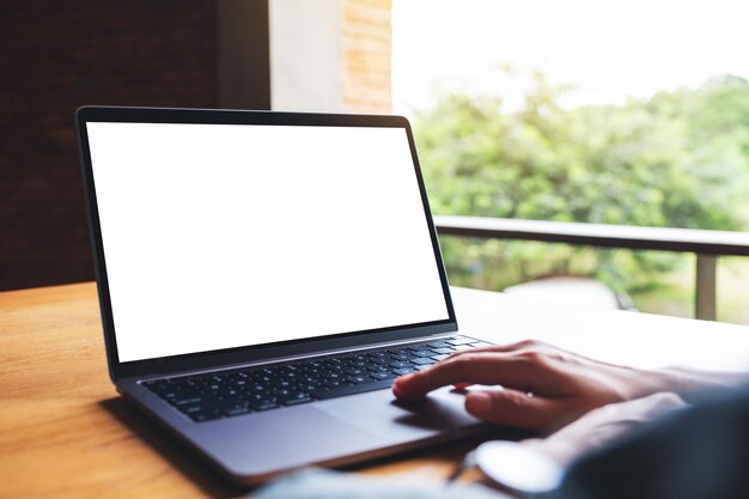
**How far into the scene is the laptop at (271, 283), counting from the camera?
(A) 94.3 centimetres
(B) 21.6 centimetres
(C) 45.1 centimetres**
(A) 94.3 centimetres

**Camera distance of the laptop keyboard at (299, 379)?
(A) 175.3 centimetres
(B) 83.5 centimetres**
(B) 83.5 centimetres

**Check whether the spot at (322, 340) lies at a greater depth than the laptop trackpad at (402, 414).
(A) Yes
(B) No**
(A) Yes

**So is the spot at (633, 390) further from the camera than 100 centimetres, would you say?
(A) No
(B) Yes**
(A) No

